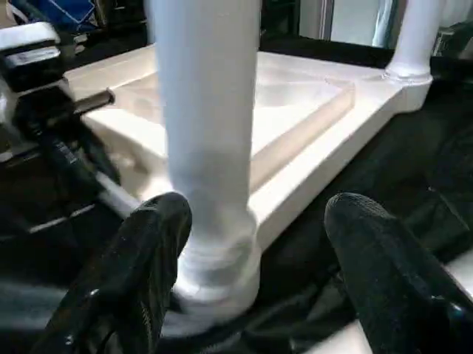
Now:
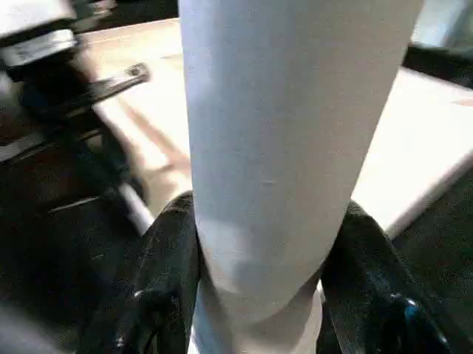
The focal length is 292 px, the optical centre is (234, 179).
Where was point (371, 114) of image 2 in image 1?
[228, 83]
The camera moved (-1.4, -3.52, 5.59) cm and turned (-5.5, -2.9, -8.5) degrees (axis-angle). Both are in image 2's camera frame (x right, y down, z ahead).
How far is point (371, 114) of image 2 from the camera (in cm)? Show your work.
In image 1: (228, 83)
Lens distortion: small
Corrected for the turn = (228, 83) rotated by (5.5, 2.9, 8.5) degrees = (260, 52)
Parallax in x = 260 - 371 = -111 px
Pixels from centre = 260 - 234 = 26 px
Depth = (focal length · move right - pixels from centre · move ahead) / parallax = (292 · (-1.4) - 26 · 5.59) / (-111) = (-408.8 - 145.34) / (-111) = -554.14 / (-111) = 5.0 cm
